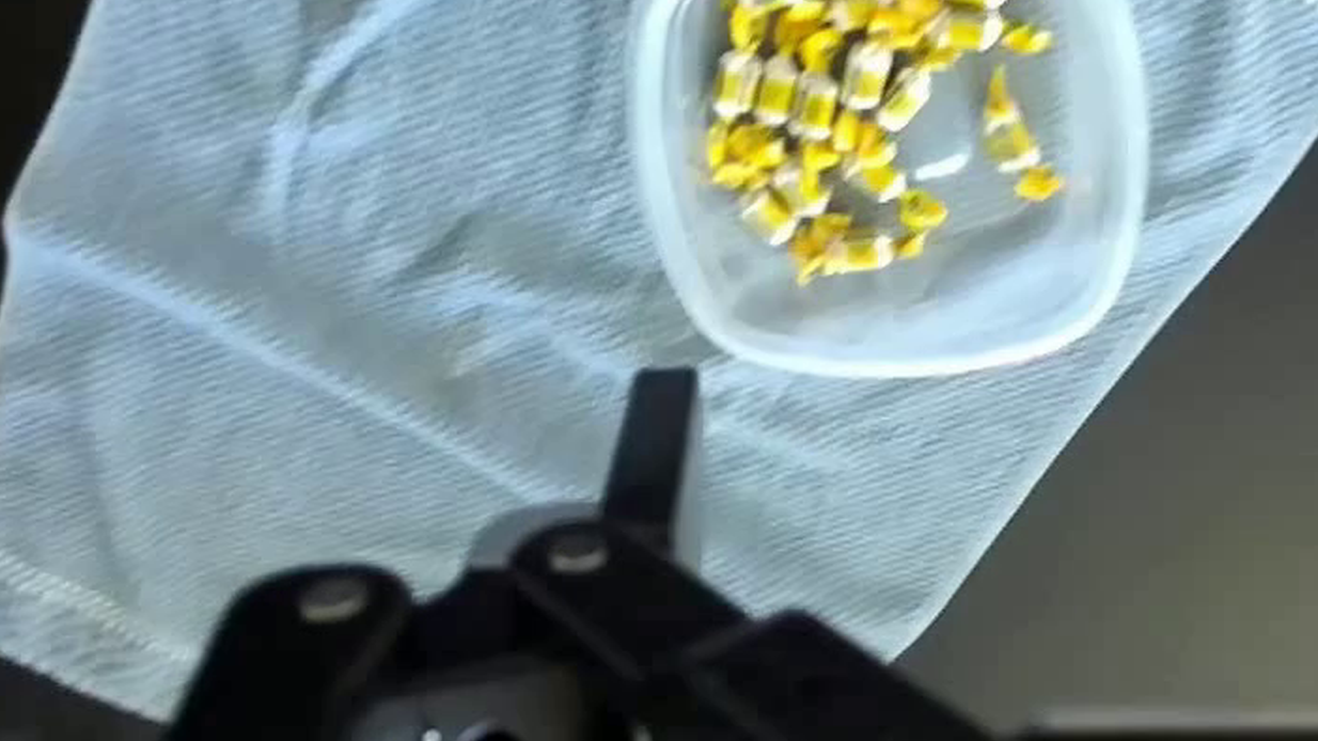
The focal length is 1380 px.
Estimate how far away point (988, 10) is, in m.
0.486
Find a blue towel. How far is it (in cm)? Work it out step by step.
Pixel: (461, 104)
Edges: (25, 165), (1294, 165)
Apparent size = 1294 - 25 = 1269 px
Actual size ≈ 50.1 cm
Depth = focal length · actual size / apparent size = 1380 · 50.1 / 1269 = 54.5 cm
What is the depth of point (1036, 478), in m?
0.593
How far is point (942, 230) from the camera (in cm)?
53.6
